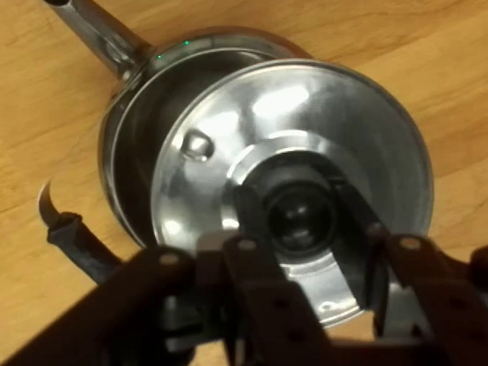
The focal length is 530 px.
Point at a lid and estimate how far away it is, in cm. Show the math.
Location: (295, 105)
Endpoints: (156, 161), (422, 141)
Size in the image = √((422 − 156)² + (161 − 141)²) = 267 px
Physical size ≈ 8.9 cm
Distance from the camera = focal length × physical size / size in the image = 530 × 8.9 / 267 = 17.7 cm
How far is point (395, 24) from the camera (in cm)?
27.7
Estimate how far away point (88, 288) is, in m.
0.303
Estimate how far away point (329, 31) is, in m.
0.276
